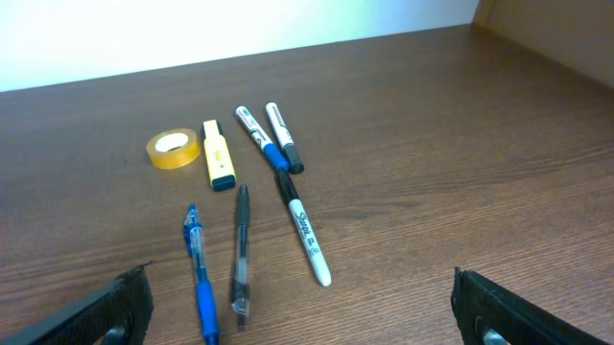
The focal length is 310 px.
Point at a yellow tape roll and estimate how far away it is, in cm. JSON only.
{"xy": [174, 148], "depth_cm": 36.2}
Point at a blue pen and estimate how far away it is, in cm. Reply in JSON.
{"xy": [193, 228], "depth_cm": 27.8}
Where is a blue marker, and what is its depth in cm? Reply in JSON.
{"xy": [280, 164], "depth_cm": 33.2}
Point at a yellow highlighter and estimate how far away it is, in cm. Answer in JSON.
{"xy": [223, 177], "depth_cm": 31.9}
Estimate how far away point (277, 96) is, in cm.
46.4
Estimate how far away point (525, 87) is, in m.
0.455
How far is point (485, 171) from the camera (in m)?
0.330
